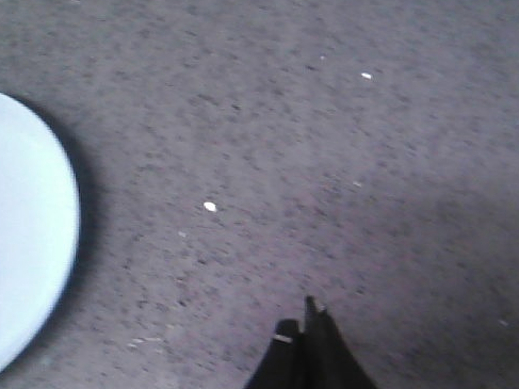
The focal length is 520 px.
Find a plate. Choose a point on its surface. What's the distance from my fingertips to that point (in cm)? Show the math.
Where the fingertips would meet: pixel (311, 358), depth ≈ 11.7 cm
Plate: pixel (18, 184), depth ≈ 30.4 cm
Forward = object depth - fingertip depth = 30.4 - 11.7 = 18.7 cm
Right of the fingertips ≈ -16.4 cm
Down from the fingertips ≈ -4.9 cm
Total distance = √(forward² + right² + down²) = √(18.7² + (-16.4)² + (-4.9)²) = 25.4 cm
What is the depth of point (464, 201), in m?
0.29
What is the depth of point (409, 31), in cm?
32.4
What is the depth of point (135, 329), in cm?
28.4
